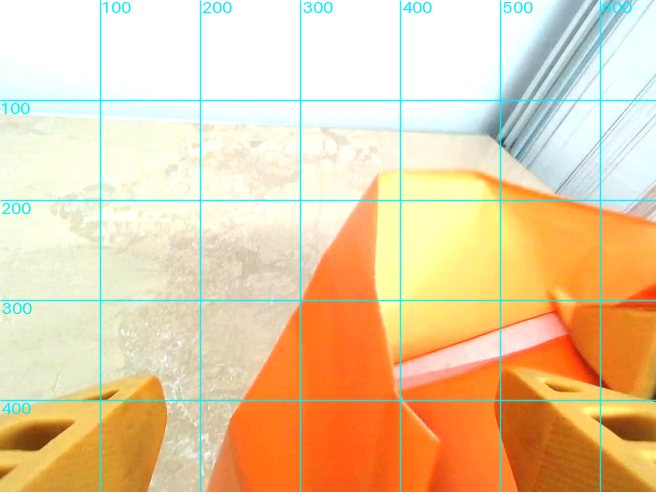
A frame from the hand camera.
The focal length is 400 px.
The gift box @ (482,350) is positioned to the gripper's right.
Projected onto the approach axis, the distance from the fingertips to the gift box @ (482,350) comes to 0.05m.
